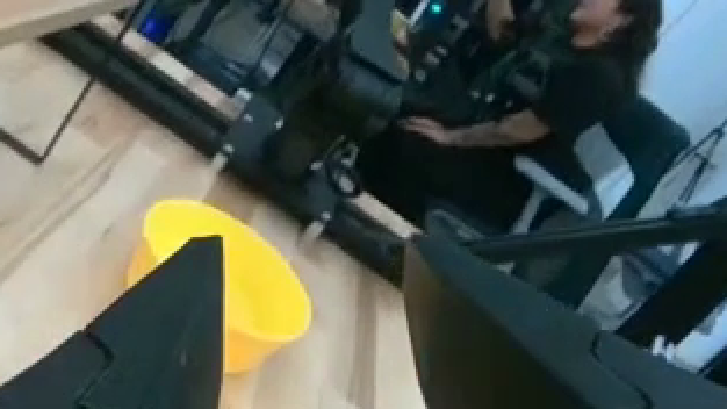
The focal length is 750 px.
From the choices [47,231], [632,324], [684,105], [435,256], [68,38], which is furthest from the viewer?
[684,105]

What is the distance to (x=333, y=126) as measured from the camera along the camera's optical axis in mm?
679

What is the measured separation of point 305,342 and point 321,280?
0.103 m

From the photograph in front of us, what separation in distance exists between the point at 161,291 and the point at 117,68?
649 millimetres

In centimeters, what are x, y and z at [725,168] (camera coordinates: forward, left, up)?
(442.2, -195.4, 21.0)

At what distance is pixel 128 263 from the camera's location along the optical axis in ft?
1.565

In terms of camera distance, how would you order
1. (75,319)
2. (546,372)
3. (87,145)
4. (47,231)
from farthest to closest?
(87,145) → (47,231) → (75,319) → (546,372)

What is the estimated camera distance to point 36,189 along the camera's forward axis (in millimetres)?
472

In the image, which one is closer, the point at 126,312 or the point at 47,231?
the point at 126,312

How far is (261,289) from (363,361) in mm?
120

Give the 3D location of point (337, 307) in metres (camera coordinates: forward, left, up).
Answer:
(0.625, 0.023, -0.083)

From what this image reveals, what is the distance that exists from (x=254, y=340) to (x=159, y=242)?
0.087m

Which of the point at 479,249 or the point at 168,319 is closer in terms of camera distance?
the point at 168,319

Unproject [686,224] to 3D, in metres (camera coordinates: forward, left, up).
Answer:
(0.699, -0.275, -0.015)

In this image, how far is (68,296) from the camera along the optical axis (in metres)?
0.414

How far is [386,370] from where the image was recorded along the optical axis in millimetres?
596

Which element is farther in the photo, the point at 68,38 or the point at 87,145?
the point at 68,38

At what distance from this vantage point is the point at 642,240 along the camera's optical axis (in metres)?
0.707

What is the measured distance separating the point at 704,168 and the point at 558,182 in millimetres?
2722

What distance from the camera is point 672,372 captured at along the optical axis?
7.2 centimetres

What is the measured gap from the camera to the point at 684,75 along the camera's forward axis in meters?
4.289

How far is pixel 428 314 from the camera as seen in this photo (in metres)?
0.100

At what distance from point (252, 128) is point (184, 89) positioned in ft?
0.288
